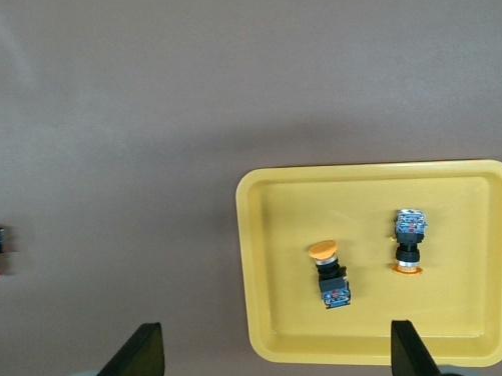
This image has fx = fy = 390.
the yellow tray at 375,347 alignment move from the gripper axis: Right: 10.9 centimeters / down: 19.1 centimeters.
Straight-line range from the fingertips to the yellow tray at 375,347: 39.2 centimeters.
